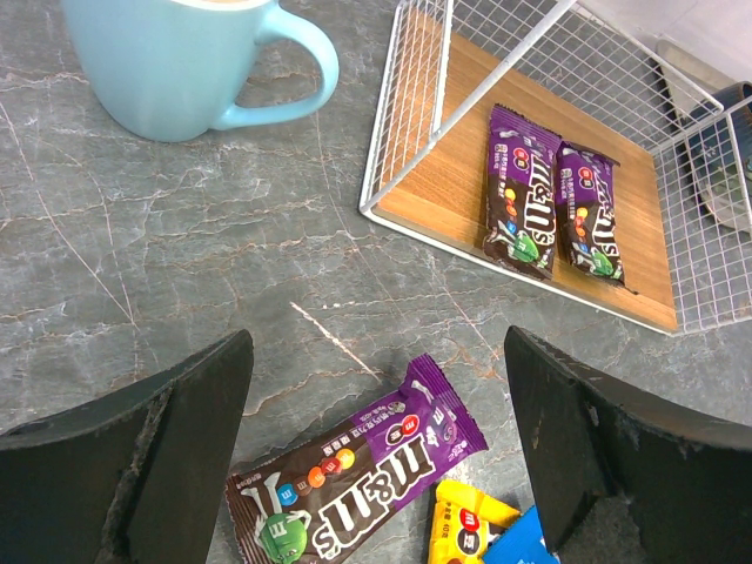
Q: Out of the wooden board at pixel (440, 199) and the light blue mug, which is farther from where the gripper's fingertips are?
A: The wooden board
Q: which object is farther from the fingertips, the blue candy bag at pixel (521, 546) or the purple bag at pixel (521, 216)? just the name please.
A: The purple bag
